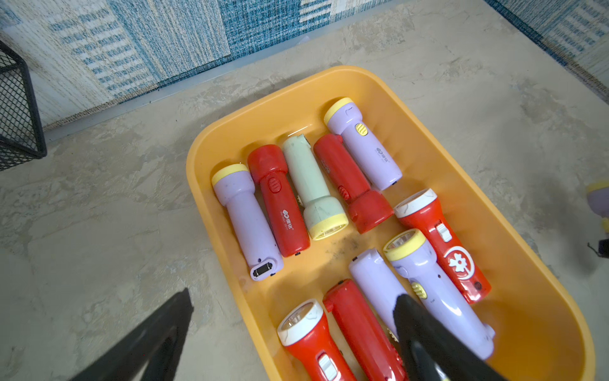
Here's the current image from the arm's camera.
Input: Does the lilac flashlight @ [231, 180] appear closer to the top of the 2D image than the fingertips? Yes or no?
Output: Yes.
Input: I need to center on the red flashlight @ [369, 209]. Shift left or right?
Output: Right, no doubt.
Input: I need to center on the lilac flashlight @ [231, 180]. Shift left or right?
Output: Left, no doubt.
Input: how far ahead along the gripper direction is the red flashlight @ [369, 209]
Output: Roughly 13.4 cm.
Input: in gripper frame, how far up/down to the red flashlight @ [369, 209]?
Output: Shift 3.9 cm down.
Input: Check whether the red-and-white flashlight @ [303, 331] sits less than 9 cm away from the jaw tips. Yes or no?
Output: no
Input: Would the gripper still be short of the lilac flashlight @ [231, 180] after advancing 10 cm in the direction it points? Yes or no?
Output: yes
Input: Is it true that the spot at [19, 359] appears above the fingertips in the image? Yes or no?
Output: No.
